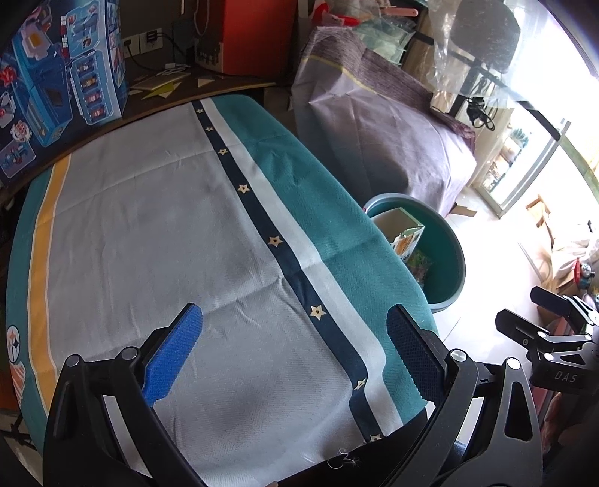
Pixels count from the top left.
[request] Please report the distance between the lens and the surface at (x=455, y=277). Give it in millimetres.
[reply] It's about 345 mm away.
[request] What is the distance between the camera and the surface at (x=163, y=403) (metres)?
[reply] 0.146 m from the camera.
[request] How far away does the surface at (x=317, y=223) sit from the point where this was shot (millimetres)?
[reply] The surface at (x=317, y=223) sits about 275 mm away.
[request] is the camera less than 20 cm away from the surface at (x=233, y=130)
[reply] No.
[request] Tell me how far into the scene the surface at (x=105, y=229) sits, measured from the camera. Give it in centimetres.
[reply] 22.9 cm.
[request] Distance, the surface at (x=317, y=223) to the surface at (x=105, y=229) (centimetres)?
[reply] That's roughly 28.0 cm.
